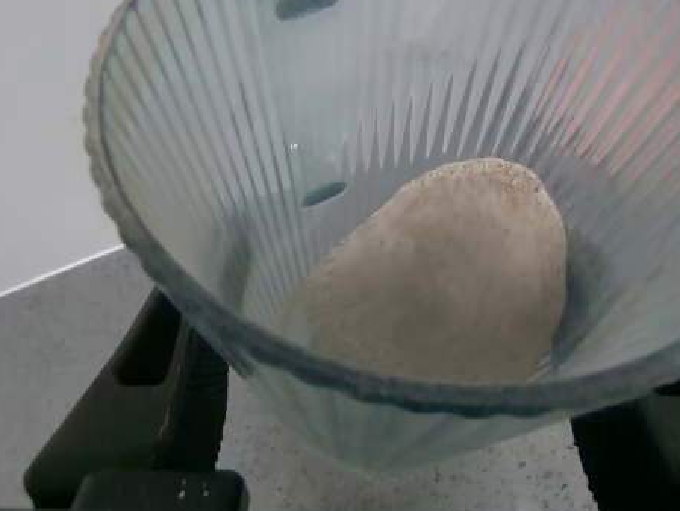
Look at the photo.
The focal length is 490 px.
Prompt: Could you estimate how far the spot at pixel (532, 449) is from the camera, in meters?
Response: As far as I can tell, the spot at pixel (532, 449) is 0.274 m from the camera.

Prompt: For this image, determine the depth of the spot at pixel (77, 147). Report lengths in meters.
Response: The spot at pixel (77, 147) appears at a camera distance of 0.375 m.

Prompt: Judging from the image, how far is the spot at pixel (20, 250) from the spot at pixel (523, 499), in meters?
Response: The real-world distance between the spot at pixel (20, 250) and the spot at pixel (523, 499) is approximately 0.452 m.

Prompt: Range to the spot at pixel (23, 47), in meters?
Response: The spot at pixel (23, 47) appears at a camera distance of 0.311 m.

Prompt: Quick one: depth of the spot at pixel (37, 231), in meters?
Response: The spot at pixel (37, 231) is at a depth of 0.431 m.

